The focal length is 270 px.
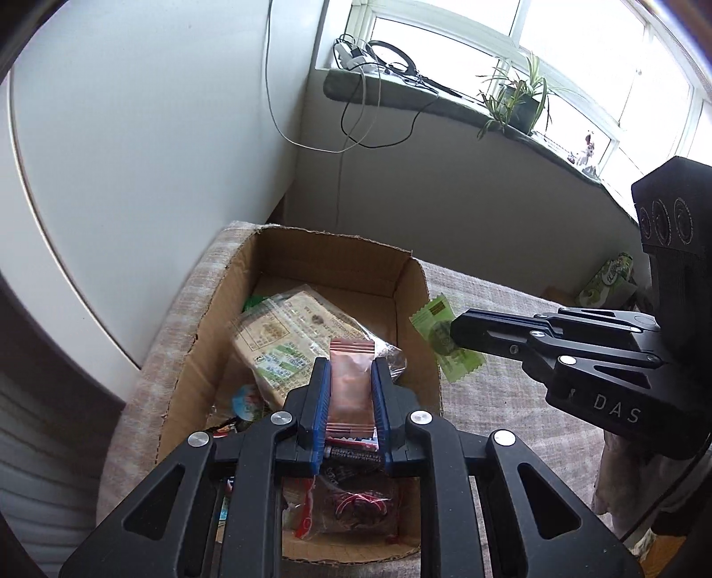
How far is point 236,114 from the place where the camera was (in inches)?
10.77

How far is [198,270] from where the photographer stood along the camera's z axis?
0.923 feet

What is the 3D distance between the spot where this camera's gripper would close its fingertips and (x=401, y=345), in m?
0.133

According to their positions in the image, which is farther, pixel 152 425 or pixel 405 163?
pixel 405 163

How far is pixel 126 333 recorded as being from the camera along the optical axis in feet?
0.590

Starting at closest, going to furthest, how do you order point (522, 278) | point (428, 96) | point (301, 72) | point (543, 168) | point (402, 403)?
point (402, 403) < point (301, 72) < point (428, 96) < point (543, 168) < point (522, 278)

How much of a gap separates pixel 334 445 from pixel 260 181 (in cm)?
44.0

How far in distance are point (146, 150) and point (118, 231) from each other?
0.225ft

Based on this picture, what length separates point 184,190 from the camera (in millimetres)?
229

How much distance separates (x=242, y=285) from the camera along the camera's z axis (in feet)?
0.800

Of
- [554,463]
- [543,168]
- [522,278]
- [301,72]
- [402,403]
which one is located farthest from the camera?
[522,278]

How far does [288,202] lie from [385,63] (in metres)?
0.864

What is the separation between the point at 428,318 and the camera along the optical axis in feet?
0.502

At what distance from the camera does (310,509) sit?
13.9 cm

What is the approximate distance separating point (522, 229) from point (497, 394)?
63.4 centimetres

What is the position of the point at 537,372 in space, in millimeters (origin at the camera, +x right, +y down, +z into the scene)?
(76, 31, 89)

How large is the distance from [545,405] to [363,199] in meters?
0.619

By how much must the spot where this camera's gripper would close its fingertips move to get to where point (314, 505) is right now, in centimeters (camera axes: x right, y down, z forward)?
(-2.4, 10.5, 1.1)

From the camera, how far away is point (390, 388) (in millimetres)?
95

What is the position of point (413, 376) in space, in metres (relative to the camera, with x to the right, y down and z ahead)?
(0.052, 0.067, 0.214)

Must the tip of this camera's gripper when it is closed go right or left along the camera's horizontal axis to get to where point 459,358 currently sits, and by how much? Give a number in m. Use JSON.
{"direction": "right", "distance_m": 0.062}

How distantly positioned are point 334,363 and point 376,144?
0.607m

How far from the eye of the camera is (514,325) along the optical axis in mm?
114

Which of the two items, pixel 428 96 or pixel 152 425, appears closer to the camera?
pixel 152 425

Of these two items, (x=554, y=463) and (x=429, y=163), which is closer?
(x=554, y=463)

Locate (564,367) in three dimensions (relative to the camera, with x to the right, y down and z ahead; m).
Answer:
(0.075, 0.025, 0.072)

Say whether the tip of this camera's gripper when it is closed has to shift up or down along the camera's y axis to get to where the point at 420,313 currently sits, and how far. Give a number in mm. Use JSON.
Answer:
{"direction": "up", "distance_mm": 24}
